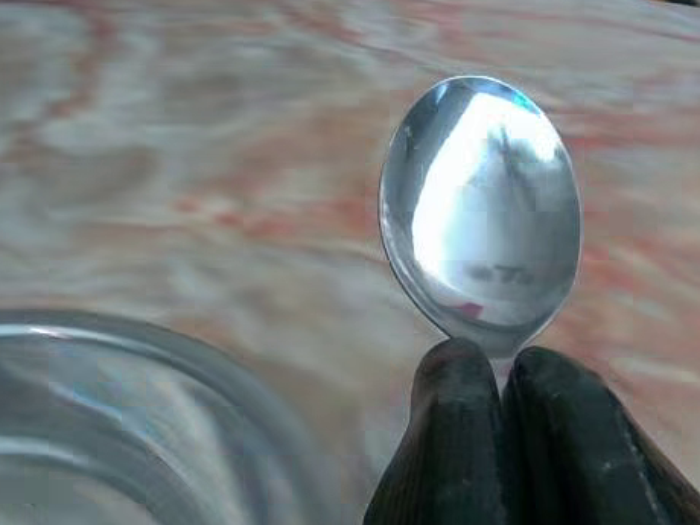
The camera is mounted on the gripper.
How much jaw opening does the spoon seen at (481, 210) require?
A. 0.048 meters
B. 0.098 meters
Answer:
A.
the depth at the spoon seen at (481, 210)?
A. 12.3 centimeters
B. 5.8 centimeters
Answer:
A.
